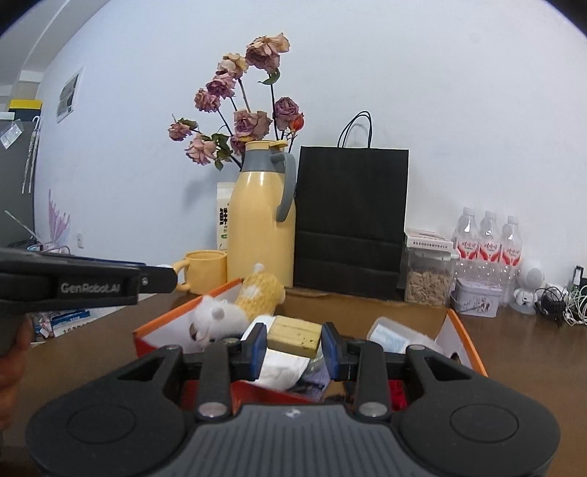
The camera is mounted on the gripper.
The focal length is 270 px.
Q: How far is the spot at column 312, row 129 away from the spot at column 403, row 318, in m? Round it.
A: About 0.55 m.
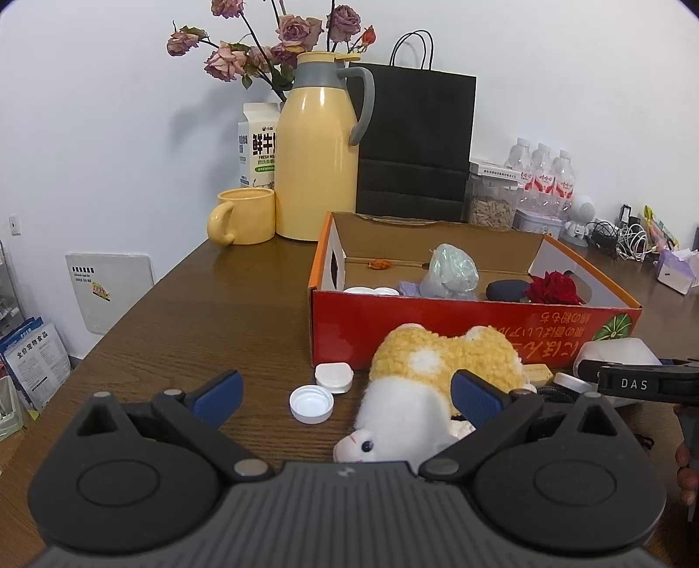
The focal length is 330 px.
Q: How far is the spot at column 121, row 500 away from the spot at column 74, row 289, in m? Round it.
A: About 1.29 m.
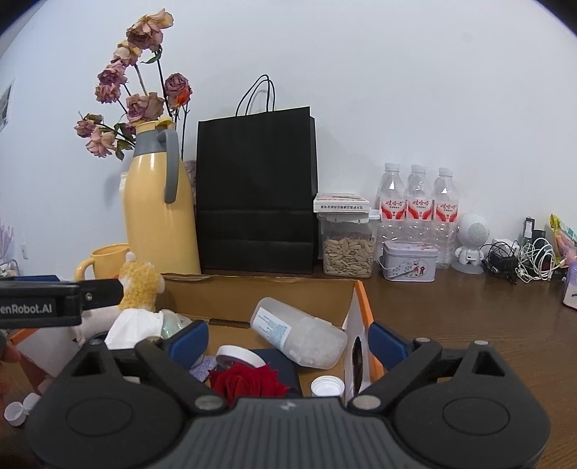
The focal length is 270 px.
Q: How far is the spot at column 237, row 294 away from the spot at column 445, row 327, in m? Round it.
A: About 0.28 m.
